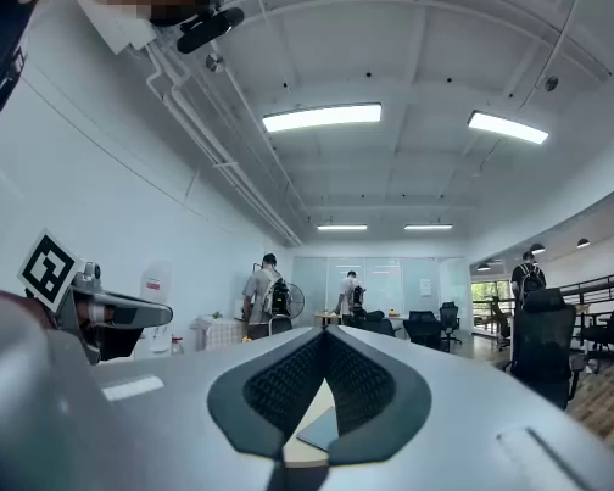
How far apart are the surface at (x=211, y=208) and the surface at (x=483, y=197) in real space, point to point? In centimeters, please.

Best guess: 616.1 centimeters.

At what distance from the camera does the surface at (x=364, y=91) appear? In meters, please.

Looks like 1.855 meters.

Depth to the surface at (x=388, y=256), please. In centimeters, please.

The camera is 497.4 centimeters from the surface at (x=388, y=256).

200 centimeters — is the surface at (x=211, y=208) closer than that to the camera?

Nope.

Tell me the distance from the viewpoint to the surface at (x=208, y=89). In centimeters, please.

Roughly 171.3 centimeters.

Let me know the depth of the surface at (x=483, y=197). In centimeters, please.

Roughly 344.8 centimeters.

